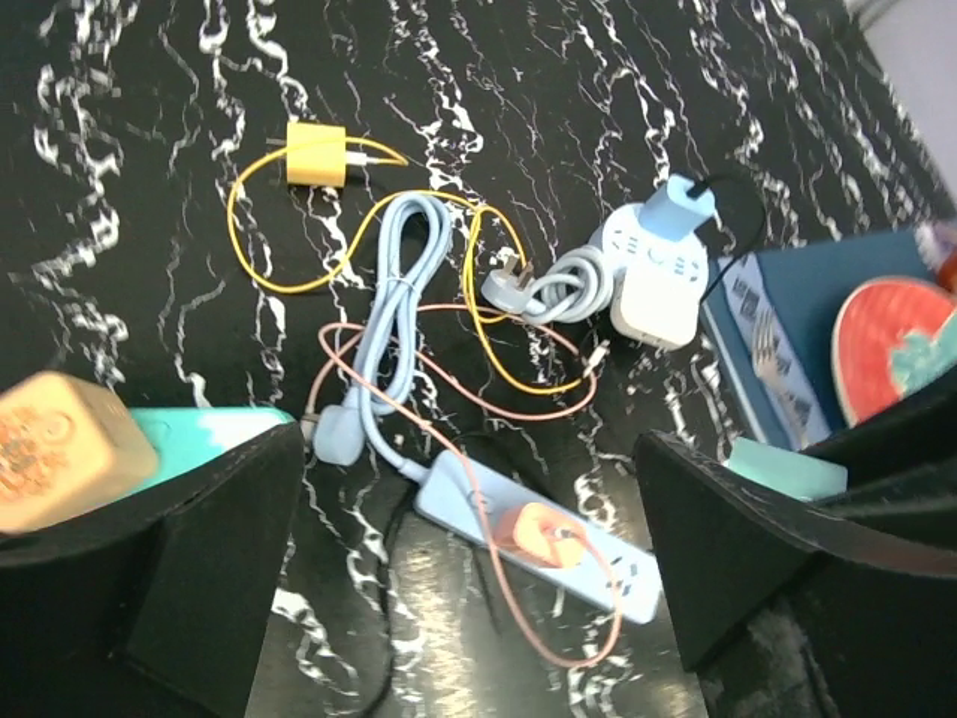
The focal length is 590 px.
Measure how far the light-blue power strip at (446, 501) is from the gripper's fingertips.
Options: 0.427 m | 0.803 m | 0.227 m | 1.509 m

0.227 m

